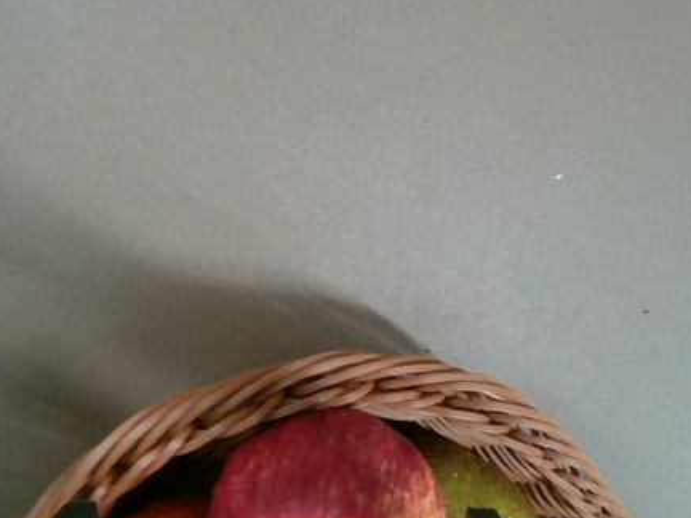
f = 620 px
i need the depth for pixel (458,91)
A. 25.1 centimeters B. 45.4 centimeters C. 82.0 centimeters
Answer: A
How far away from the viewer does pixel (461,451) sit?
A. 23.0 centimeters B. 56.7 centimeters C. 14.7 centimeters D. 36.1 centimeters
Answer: A
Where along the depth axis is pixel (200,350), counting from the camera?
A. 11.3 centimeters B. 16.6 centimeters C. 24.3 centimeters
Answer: C
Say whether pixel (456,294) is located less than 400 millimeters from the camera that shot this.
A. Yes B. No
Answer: A
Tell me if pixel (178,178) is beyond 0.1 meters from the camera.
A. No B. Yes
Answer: B
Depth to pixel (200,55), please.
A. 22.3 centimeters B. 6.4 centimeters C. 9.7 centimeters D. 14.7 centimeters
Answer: A
